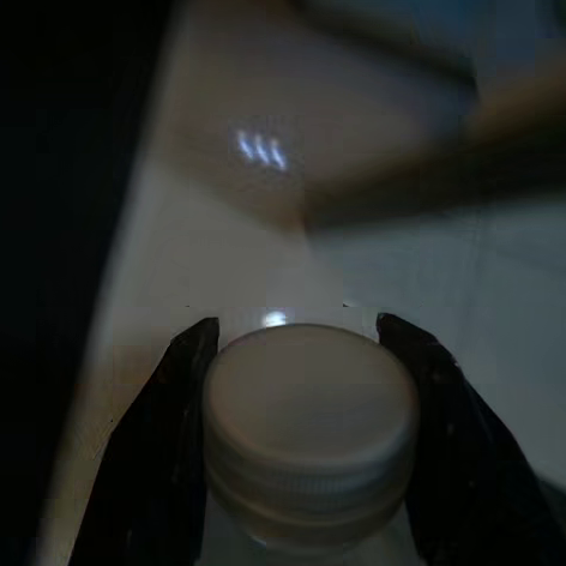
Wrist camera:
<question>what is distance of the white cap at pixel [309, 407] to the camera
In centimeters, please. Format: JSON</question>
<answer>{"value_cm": 7.4}</answer>
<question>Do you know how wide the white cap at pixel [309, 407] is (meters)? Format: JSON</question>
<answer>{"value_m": 0.031}</answer>
